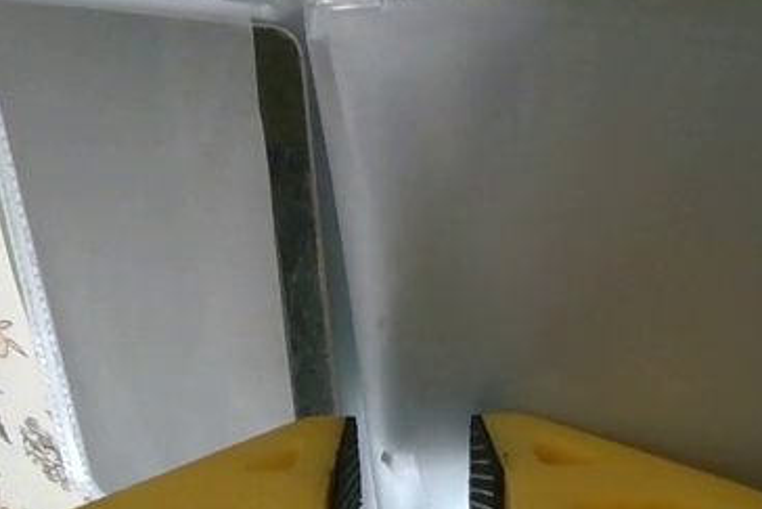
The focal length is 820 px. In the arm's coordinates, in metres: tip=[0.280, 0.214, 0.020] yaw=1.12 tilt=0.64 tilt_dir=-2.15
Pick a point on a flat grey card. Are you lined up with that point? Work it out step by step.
Flat grey card: pixel (128, 248)
Where the gripper would land if lowered straight down: (429, 438)
Offset right in the image ≈ -0.045 m
Offset up in the image ≈ 0.014 m
Image right, in the arm's axes = (cos(yaw), sin(yaw)) = (cos(1.12), sin(1.12)) = (0.436, 0.900)
Image up, in the arm's axes = (-sin(yaw), cos(yaw)) = (-0.900, 0.436)
Move = offset right × image right + offset up × image up = -0.045 × (0.436, 0.900) + 0.014 × (-0.900, 0.436) = (-0.032, -0.034) m
Goal = tip + move = (0.280, 0.214) + (-0.032, -0.034) = (0.248, 0.180) m
Length of the move = √((-0.032)² + (-0.034)²) = 0.047 m
Lined up (within 0.02 m)? 0.047 ≥ 0.02, so no
